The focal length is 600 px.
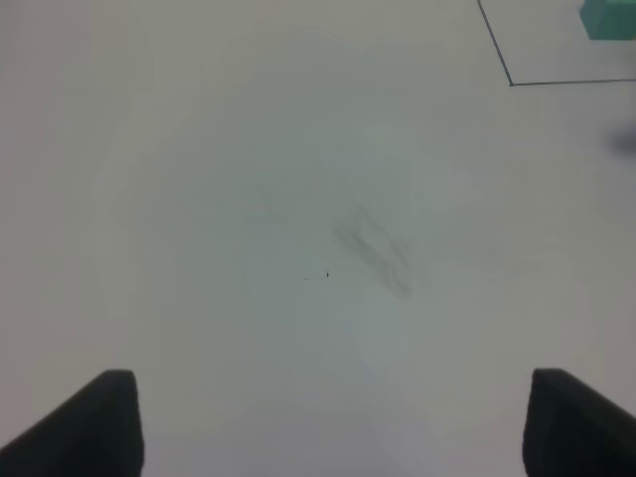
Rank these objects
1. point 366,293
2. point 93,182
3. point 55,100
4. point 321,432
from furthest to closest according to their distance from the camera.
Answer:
point 55,100
point 93,182
point 366,293
point 321,432

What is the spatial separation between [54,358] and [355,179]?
23.7 cm

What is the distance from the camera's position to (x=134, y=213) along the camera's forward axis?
1.425 ft

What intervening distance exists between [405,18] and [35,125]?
33.7 centimetres

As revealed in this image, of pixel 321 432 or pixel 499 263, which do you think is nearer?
pixel 321 432

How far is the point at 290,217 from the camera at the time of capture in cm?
43.3

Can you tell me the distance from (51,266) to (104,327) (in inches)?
2.50

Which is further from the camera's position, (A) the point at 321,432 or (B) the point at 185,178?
(B) the point at 185,178

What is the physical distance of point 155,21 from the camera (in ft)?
1.840

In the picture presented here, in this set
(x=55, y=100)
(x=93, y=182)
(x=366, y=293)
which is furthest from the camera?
(x=55, y=100)

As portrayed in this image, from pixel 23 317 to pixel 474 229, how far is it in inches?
12.03

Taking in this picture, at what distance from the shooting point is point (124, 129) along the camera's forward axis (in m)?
0.482

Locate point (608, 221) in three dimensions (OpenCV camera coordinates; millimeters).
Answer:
(207, -10, 433)

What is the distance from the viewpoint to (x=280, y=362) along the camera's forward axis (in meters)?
0.370

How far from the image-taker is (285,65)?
0.527 m

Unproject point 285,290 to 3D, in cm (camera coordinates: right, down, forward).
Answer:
(-2.1, 3.6, 39.9)

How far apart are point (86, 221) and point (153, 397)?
0.144m

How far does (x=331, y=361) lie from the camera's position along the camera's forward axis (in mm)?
371

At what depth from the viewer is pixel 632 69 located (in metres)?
0.528

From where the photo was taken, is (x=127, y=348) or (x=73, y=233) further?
(x=73, y=233)

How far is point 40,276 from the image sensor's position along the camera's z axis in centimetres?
40.4

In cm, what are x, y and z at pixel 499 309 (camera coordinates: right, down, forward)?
(11.8, 4.8, 39.2)

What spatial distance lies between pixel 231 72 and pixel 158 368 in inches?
10.64
